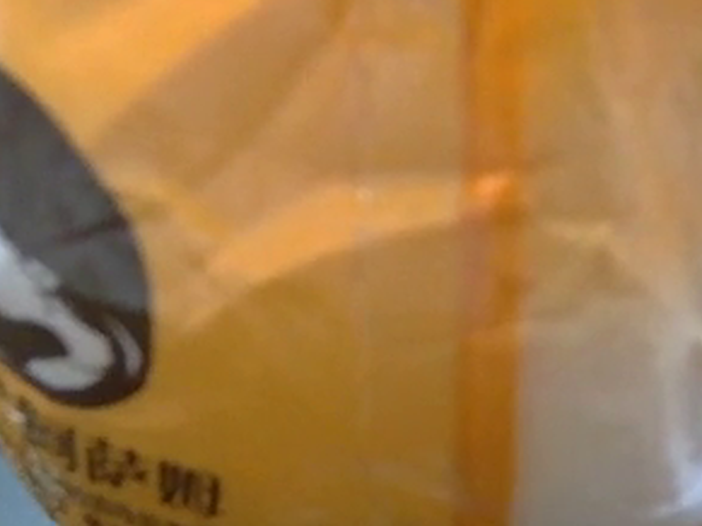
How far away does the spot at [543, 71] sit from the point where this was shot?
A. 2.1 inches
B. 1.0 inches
A.
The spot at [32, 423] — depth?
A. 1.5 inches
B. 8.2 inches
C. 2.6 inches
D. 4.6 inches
C.
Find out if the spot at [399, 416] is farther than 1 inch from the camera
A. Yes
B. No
A.
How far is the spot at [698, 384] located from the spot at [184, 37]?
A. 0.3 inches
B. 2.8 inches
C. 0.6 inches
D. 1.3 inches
D.
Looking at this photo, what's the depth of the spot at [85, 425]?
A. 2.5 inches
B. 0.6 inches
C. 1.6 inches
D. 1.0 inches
A.
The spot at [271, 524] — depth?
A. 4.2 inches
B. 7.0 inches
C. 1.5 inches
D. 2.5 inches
D.
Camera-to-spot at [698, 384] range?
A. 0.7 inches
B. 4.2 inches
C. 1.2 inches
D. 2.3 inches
D.
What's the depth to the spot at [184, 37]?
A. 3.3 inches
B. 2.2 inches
B.
